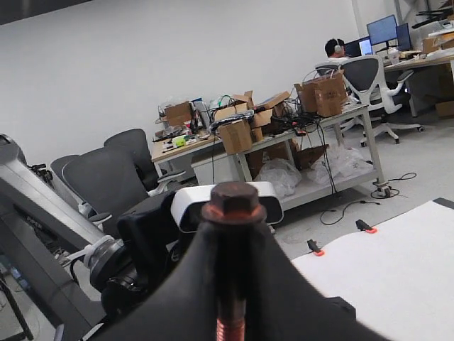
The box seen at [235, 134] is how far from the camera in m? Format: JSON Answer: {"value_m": 2.15}
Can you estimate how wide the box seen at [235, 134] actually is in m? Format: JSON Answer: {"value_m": 0.18}
